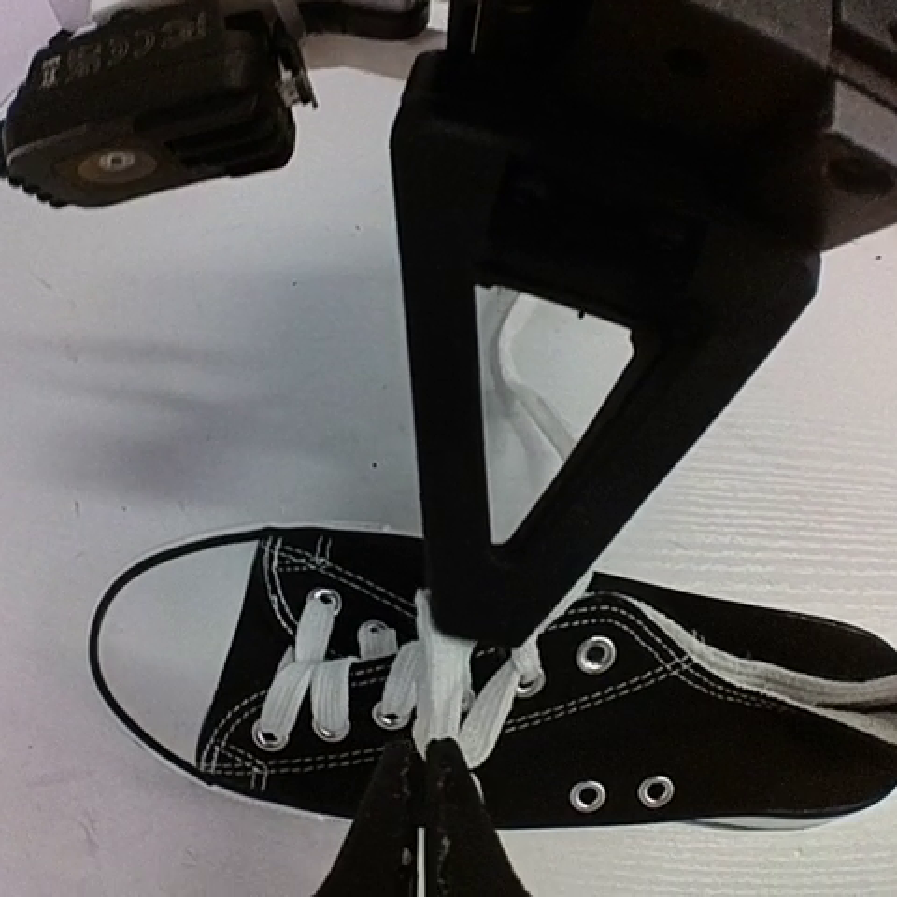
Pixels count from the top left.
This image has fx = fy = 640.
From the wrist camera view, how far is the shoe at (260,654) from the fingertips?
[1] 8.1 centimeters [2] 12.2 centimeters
1
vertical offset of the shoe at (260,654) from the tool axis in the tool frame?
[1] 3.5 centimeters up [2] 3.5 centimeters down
2
